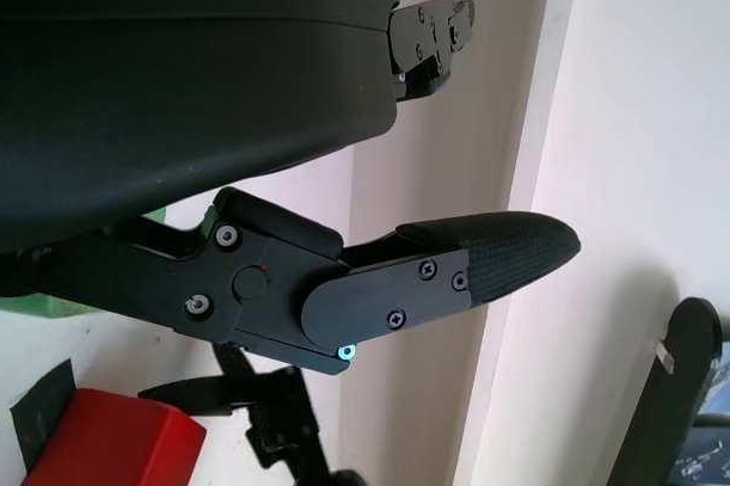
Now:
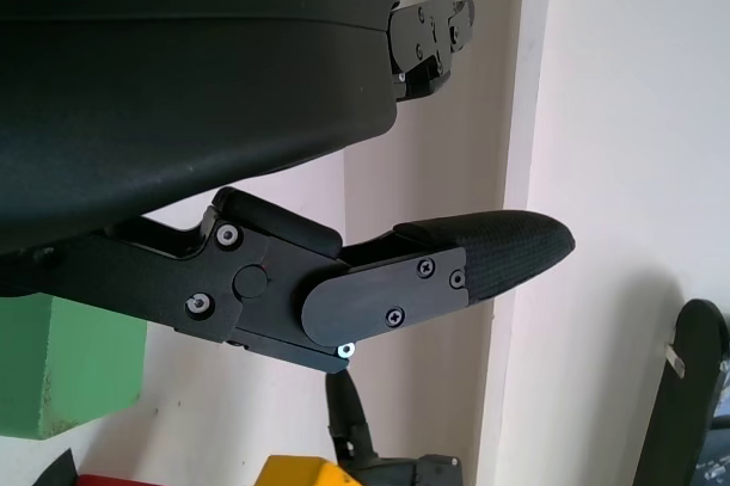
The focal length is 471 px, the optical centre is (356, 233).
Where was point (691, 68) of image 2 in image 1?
[712, 64]
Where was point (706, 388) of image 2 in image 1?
[694, 385]
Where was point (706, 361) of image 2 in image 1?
[697, 358]
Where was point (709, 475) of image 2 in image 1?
[685, 472]
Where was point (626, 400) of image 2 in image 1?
[612, 394]
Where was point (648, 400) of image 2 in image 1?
[633, 395]
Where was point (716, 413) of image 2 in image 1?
[700, 411]
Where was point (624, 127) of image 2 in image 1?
[639, 118]
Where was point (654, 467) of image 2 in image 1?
[632, 461]
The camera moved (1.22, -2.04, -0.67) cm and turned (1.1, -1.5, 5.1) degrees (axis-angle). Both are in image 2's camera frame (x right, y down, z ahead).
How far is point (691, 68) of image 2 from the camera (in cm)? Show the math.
Match in image 1: (712, 64)
Lens distortion: small
With the camera's turn undone = (712, 64) rotated by (-1.1, 1.5, -5.1) degrees = (713, 39)
Parallax in y = 39 - 68 = -29 px
Pixels from centre = 39 - 233 = -194 px
Depth = (focal length · move down - pixels from centre · move ahead) / parallax = (471 · (-2.04) - (-194) · (-0.67)) / (-29) = (-960.84 - 129.98) / (-29) = -1090.82 / (-29) = 37.6 cm
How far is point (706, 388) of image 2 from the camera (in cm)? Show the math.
Match in image 1: (694, 385)
Lens distortion: small
With the camera's turn undone = (694, 385) rotated by (-1.1, 1.5, -5.1) degrees = (728, 366)
Parallax in x = 728 - 706 = 22 px
Pixels from centre = 728 - 356 = 372 px
Depth = (focal length · move right - pixels from centre · move ahead) / parallax = (471 · 1.22 - 372 · (-0.67)) / 22 = (574.62 - (-249.24)) / 22 = 823.86 / 22 = 37.4 cm
